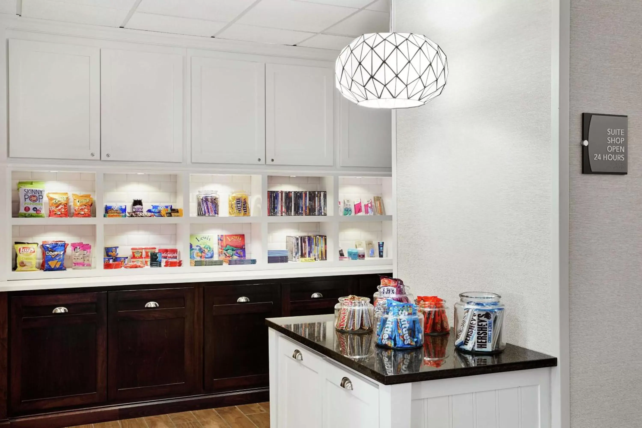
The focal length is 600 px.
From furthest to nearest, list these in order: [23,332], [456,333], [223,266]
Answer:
1. [223,266]
2. [23,332]
3. [456,333]

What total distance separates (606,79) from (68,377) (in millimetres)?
3491

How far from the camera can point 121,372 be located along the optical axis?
3955 mm

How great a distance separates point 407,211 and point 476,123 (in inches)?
24.4

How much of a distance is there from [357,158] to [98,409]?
2.65m

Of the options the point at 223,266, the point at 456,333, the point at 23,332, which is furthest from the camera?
the point at 223,266

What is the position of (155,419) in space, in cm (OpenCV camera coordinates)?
(-110, 136, 397)

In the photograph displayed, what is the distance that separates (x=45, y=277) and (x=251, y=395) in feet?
5.36

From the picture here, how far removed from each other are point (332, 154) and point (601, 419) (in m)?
3.07

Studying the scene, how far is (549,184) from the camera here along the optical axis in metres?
2.07

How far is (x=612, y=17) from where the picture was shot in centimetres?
215

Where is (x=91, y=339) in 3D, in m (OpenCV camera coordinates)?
(-1.49, 0.81, 3.88)

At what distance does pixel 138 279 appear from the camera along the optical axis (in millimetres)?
4043

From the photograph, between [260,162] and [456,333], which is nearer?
[456,333]

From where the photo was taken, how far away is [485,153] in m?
2.41

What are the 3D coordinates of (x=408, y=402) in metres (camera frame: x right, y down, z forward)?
(0.27, 0.58, 1.82)

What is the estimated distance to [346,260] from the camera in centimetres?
488

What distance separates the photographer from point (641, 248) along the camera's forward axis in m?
2.17

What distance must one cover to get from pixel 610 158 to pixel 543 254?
425 mm

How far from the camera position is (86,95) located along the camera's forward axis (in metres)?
4.09

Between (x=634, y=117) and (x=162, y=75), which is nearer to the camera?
(x=634, y=117)

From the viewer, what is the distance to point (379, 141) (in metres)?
4.96

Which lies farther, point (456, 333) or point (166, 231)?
point (166, 231)
